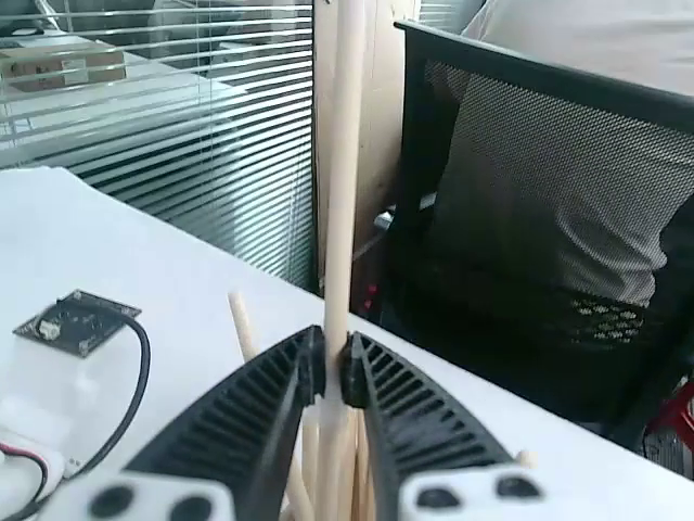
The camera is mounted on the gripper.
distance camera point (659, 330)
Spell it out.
sixty-five centimetres
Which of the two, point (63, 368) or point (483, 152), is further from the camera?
point (483, 152)
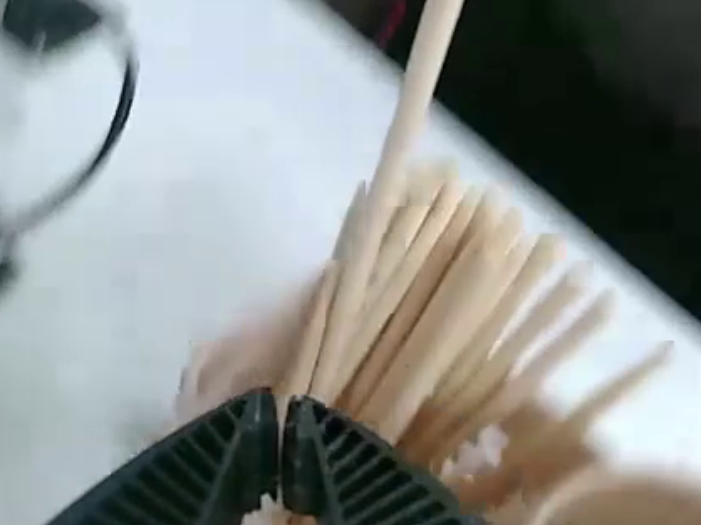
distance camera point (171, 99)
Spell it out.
forty-three centimetres
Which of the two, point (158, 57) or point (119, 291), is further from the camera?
point (158, 57)
